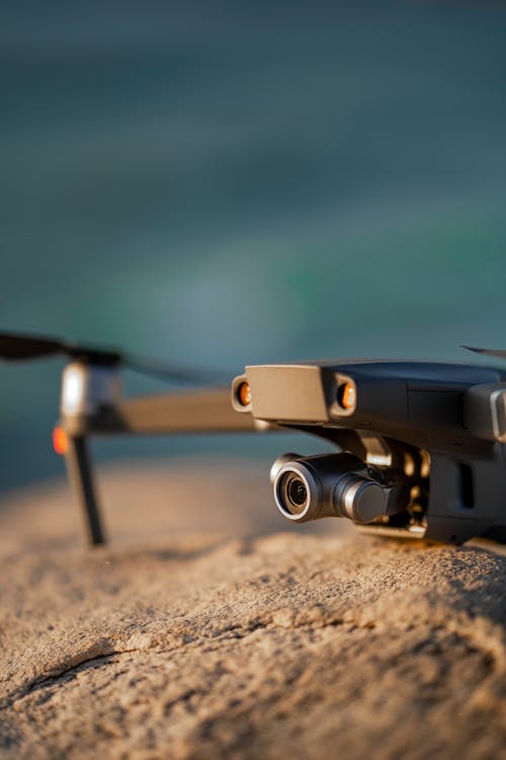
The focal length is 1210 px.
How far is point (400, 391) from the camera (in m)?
0.418
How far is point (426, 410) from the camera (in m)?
0.425
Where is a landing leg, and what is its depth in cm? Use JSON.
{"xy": [84, 486], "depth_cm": 64.4}
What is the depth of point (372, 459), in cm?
44.6
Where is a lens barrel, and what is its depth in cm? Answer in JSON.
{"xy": [328, 488], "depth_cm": 42.2}
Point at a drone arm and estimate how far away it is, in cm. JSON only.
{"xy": [183, 414], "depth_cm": 58.6}
